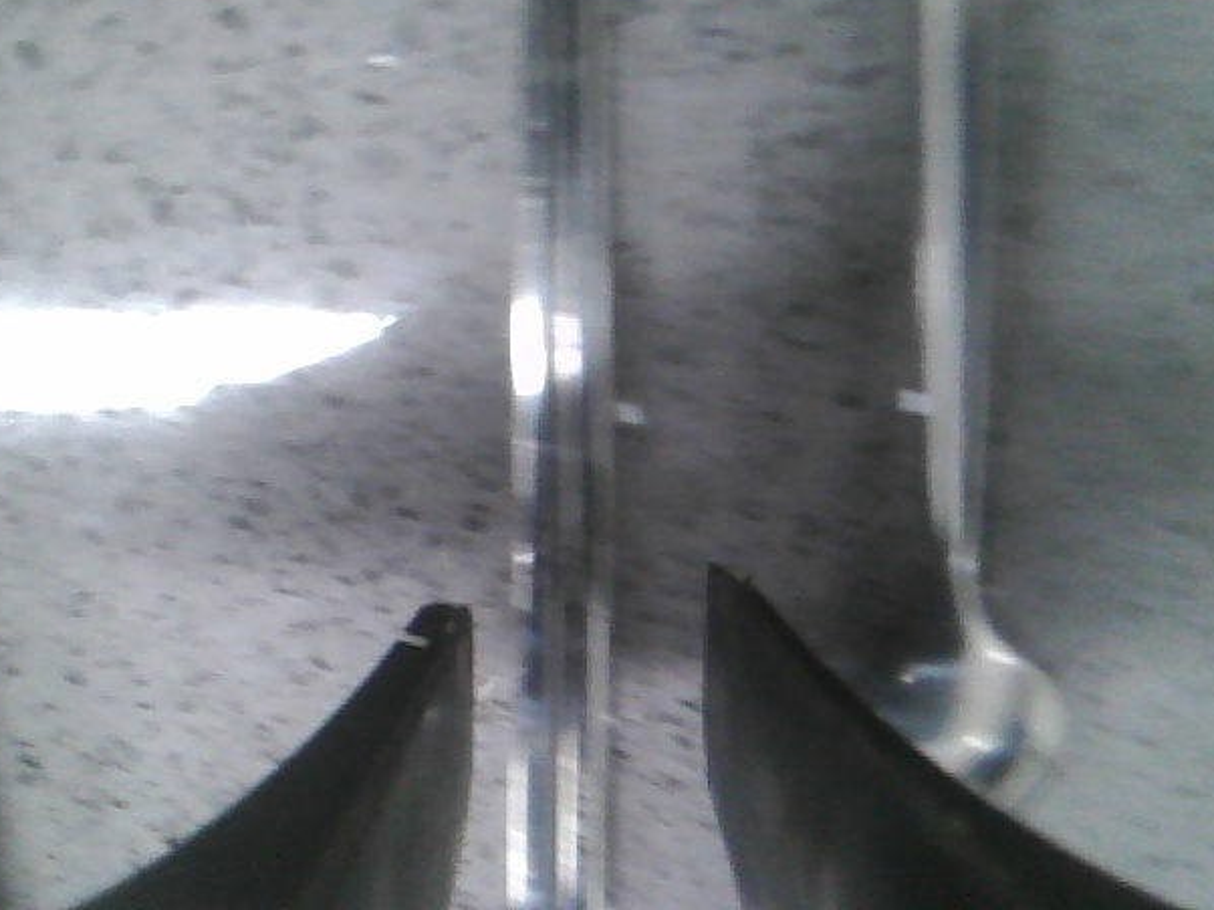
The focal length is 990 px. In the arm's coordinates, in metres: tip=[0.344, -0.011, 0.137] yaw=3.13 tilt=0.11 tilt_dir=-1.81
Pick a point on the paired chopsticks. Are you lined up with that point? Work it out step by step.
Paired chopsticks: pixel (559, 346)
Spot straight below the gripper: (594, 579)
Error right in the picture ~ -0.004 m
Error up in the picture ~ 0.034 m
Picture right, in the arm's axes = (cos(yaw), sin(yaw)) = (cos(3.13), sin(3.13)) = (-1.000, 0.012)
Picture up, in the arm's axes = (-sin(yaw), cos(yaw)) = (-0.012, -1.000)
Move = error right * picture right + error up * picture up = -0.004 * (-1.000, 0.012) + 0.034 * (-0.012, -1.000) = (0.004, -0.034) m
New position = tip + move = (0.344, -0.011) + (0.004, -0.034) = (0.348, -0.045) m
Length of the move = sqrt(0.004**2 + (-0.034)**2) = 0.034 m
Lined up (within 0.02 m)? 0.034 >= 0.02, so no
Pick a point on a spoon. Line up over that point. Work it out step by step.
Spoon: pixel (956, 346)
Spot straight below the gripper: (594, 579)
Error right in the picture ~ 0.051 m
Error up in the picture ~ 0.033 m
Picture right, in the arm's axes = (cos(yaw), sin(yaw)) = (cos(3.13), sin(3.13)) = (-1.000, 0.012)
Picture up, in the arm's axes = (-sin(yaw), cos(yaw)) = (-0.012, -1.000)
Move = error right * picture right + error up * picture up = 0.051 * (-1.000, 0.012) + 0.033 * (-0.012, -1.000) = (-0.051, -0.032) m
New position = tip + move = (0.344, -0.011) + (-0.051, -0.032) = (0.293, -0.043) m
Length of the move = sqrt((-0.051)**2 + (-0.032)**2) = 0.060 m
Lined up before the move (within 0.02 m)? 0.060 >= 0.02, so no
